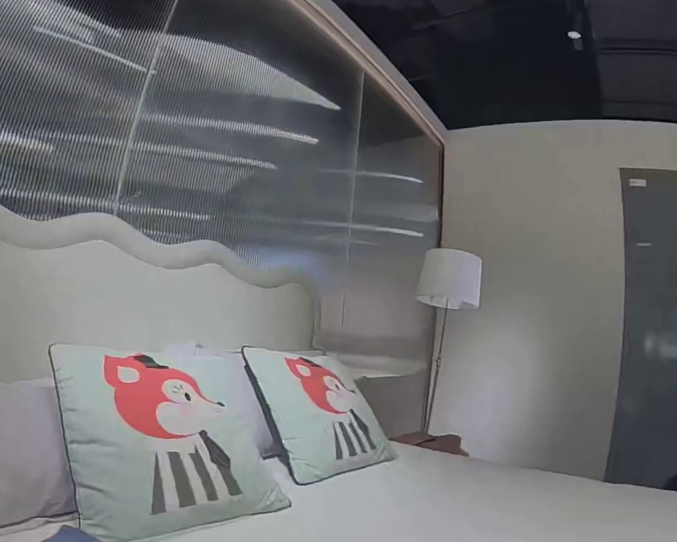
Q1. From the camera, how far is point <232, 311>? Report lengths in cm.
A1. approx. 134.1 cm

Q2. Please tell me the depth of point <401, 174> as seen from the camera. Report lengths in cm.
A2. approx. 268.2 cm

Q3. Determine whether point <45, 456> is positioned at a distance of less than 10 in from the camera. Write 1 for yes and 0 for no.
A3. 0

